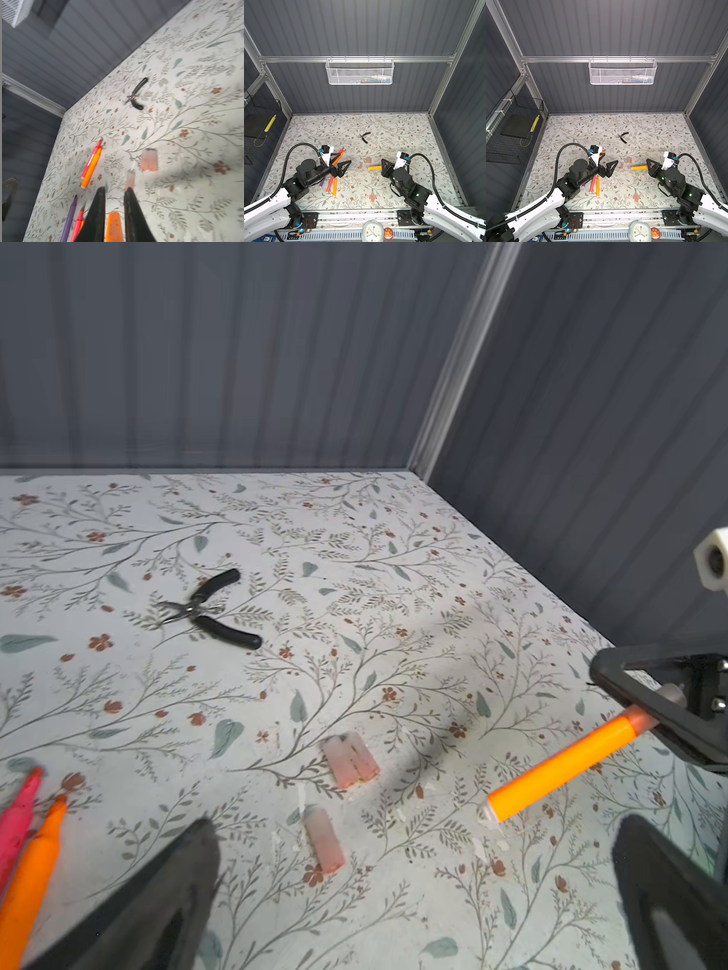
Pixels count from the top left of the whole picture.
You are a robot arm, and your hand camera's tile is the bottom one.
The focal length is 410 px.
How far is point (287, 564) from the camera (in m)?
0.49
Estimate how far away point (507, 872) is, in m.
0.32
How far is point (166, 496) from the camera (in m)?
0.49
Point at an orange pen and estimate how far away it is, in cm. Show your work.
Location: (565, 771)
Opposite edges: (488, 812), (648, 714)
Apparent span = √((648 − 488)² + (812 − 714)²) = 188 px
Actual span ≈ 10.8 cm
Depth = focal length × actual span ÷ apparent span = 410 × 10.8 ÷ 188 = 23.6 cm
